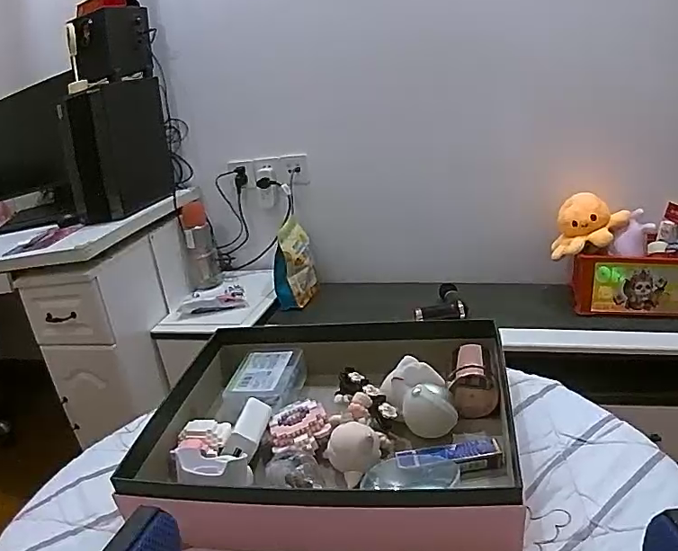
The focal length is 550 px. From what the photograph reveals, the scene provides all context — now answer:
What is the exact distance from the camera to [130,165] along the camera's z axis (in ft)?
4.717

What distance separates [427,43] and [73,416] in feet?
4.604

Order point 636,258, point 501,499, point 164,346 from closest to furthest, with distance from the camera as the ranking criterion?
point 501,499
point 636,258
point 164,346

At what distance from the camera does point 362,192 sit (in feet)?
5.073

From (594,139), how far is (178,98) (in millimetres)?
1194

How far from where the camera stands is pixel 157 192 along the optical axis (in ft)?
5.071

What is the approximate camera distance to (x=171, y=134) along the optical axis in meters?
1.642

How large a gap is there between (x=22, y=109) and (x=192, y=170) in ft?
2.158

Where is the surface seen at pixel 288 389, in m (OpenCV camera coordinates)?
(-0.045, 0.099, 0.479)

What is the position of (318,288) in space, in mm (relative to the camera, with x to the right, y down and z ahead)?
(-59, 39, 1620)

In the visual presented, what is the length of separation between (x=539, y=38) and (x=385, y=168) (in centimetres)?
54.9

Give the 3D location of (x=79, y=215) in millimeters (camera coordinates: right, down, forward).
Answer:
(-730, -187, 1439)

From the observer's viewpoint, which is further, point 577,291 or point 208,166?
point 208,166

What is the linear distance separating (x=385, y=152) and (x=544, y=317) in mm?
612

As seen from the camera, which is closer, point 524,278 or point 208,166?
point 524,278

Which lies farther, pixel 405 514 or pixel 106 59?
pixel 106 59

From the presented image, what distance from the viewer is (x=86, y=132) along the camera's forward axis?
52.44 inches

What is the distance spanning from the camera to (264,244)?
65.73 inches

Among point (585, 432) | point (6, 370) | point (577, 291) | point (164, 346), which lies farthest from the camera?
point (6, 370)

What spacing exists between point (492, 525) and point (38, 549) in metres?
0.343

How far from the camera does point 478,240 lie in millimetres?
1498

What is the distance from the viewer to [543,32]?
1.264 meters

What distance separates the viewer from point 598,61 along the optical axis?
4.086ft
